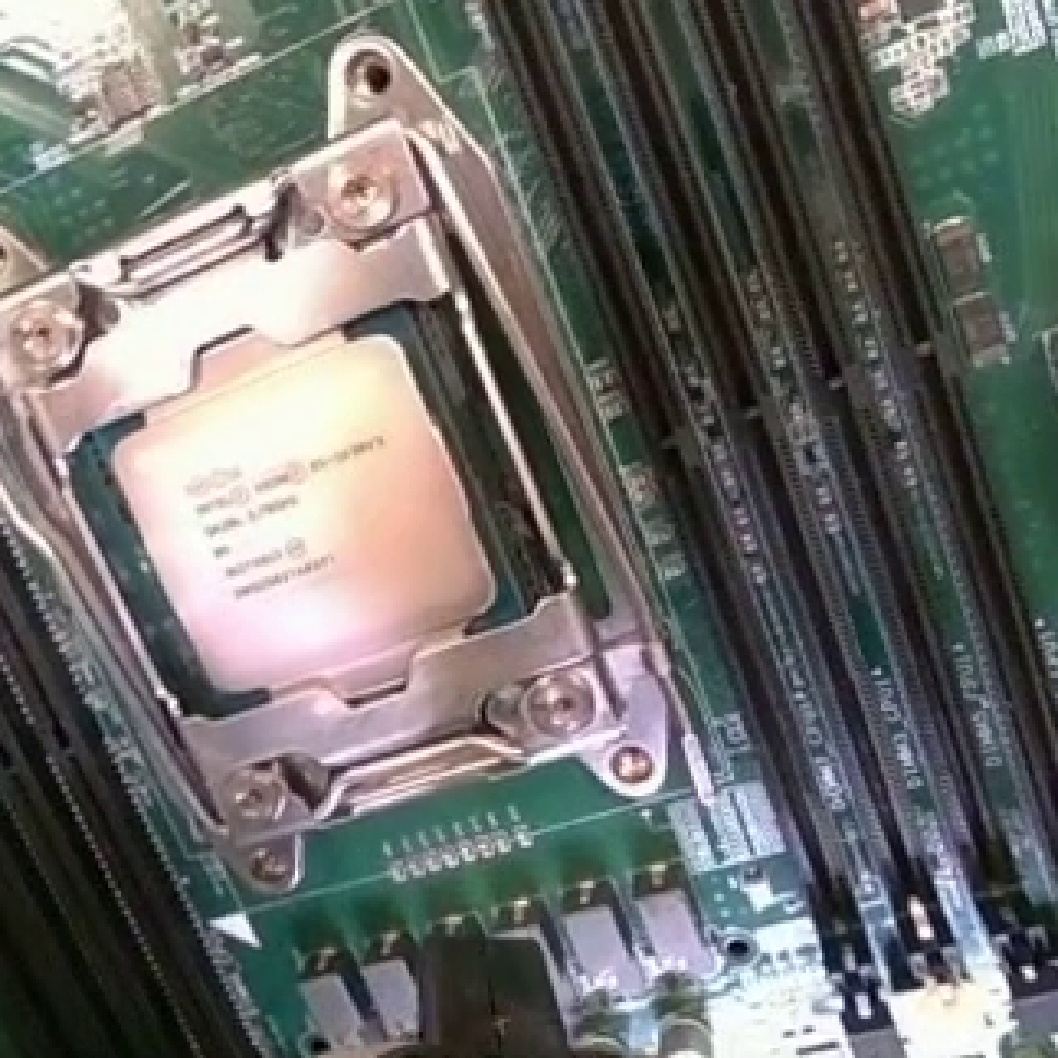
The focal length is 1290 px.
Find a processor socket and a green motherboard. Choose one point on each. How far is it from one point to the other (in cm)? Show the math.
Processor socket: at (286, 427), depth: about 16.4 cm
Green motherboard: at (60, 34), depth: about 16.2 cm
Difference in the image plane: about 5.7 cm
Depth difference = 16.4 - 16.2 = 0.2 cm
Total distance = sqrt(difference in the image plane^2 + depth difference^2) = sqrt(5.7^2 + 0.2^2) = 5.7 cm
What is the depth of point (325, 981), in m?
0.191
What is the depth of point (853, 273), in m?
0.150
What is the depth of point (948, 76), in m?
0.144
